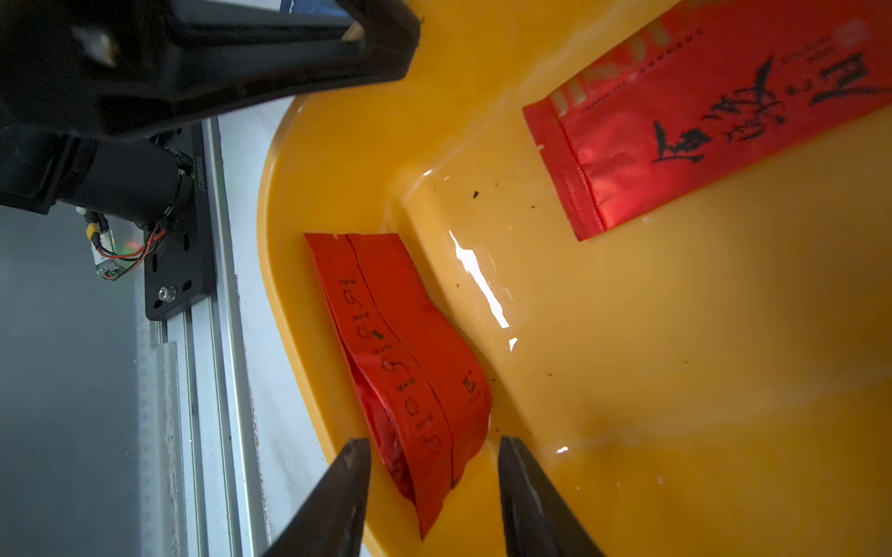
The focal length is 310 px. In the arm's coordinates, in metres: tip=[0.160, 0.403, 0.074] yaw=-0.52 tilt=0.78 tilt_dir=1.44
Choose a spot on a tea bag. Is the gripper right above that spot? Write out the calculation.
Tea bag: at (409, 366)
Going straight down, the gripper lands at: (459, 439)
Error right in the image ≈ -0.017 m
Error up in the image ≈ 0.025 m
Image right, in the arm's axes = (cos(yaw), sin(yaw)) = (cos(-0.52), sin(-0.52)) = (0.868, -0.497)
Image up, in the arm's axes = (-sin(yaw), cos(yaw)) = (0.497, 0.868)
Move = error right × image right + error up × image up = -0.017 × (0.868, -0.497) + 0.025 × (0.497, 0.868) = (-0.002, 0.030) m
Target = tip + move = (0.160, 0.403) + (-0.002, 0.030) = (0.158, 0.433) m
Length of the move = √((-0.002)² + 0.030²) = 0.030 m
Lined up (within 0.02 m)? 0.030 ≥ 0.02, so no
